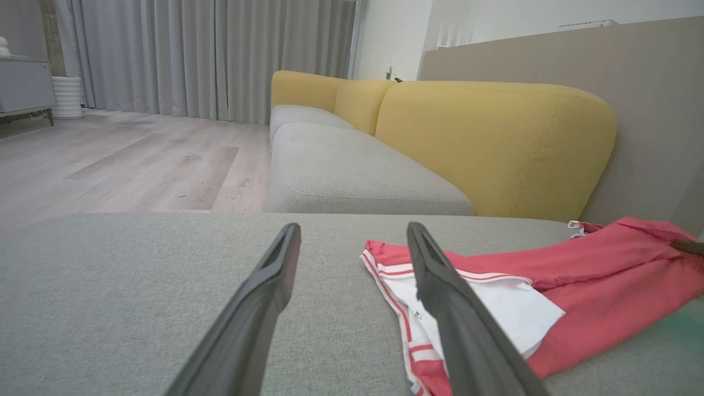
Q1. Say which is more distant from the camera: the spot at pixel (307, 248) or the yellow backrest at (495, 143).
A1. The yellow backrest at (495, 143).

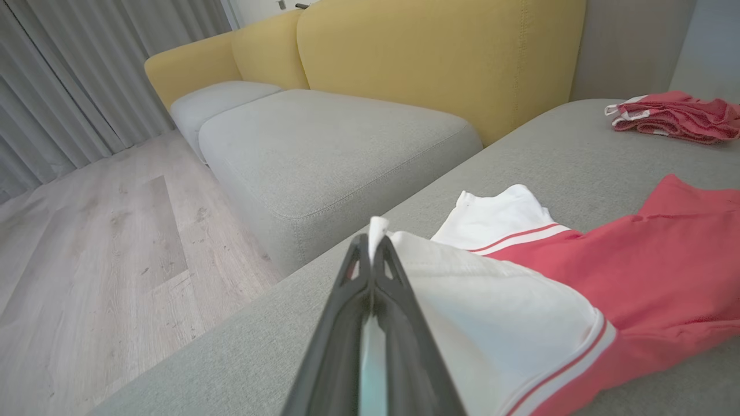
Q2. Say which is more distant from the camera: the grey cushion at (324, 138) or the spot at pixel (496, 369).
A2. The grey cushion at (324, 138).

